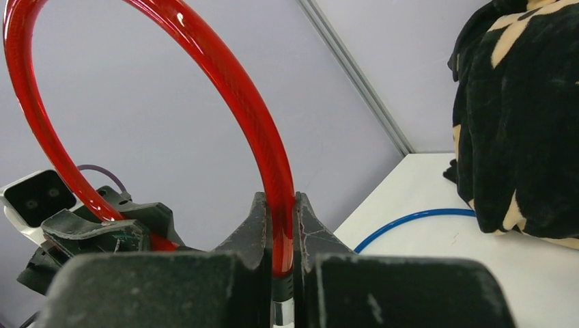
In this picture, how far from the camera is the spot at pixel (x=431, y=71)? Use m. approx. 0.673 m
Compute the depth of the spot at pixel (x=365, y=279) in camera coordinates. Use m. approx. 0.033 m
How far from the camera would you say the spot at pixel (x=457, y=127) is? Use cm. approx. 52.6 cm
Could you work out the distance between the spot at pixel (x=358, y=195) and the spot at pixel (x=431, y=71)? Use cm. approx. 39.5 cm
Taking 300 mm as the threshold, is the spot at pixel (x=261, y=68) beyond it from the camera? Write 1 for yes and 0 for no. 1
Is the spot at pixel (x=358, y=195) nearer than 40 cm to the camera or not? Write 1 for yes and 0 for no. 0
